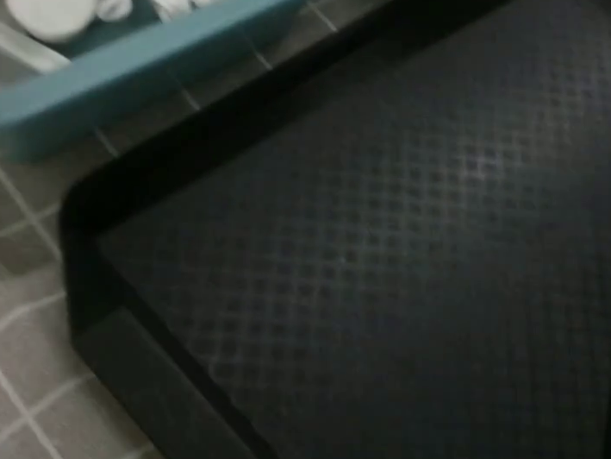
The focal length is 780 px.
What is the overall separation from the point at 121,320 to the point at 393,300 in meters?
0.121

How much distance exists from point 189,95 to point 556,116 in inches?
7.91

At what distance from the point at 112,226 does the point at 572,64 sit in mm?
277

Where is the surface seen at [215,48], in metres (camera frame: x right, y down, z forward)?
(-0.042, -0.085, 0.371)

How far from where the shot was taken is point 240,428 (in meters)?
0.312

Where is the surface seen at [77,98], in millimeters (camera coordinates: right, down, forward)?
(-83, -48, 296)

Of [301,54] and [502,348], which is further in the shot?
[301,54]

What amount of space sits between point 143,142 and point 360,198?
0.349 ft

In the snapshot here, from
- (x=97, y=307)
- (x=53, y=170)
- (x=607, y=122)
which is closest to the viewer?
(x=97, y=307)

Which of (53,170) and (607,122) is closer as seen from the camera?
(53,170)

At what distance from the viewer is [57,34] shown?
371mm

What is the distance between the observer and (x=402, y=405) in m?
0.337

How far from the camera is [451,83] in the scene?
0.427m

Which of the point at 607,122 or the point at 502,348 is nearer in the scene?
the point at 502,348

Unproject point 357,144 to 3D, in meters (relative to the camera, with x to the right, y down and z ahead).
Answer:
(0.027, -0.044, 0.399)

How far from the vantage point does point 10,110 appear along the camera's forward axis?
285 millimetres

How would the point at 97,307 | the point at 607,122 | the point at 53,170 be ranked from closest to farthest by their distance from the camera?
1. the point at 97,307
2. the point at 53,170
3. the point at 607,122

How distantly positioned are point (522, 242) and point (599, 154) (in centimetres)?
8.0

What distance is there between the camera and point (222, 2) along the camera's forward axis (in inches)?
12.92

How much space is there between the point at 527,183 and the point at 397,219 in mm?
78

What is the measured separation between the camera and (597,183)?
41.1cm

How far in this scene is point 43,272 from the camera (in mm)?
348

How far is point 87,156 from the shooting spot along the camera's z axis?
0.379 meters
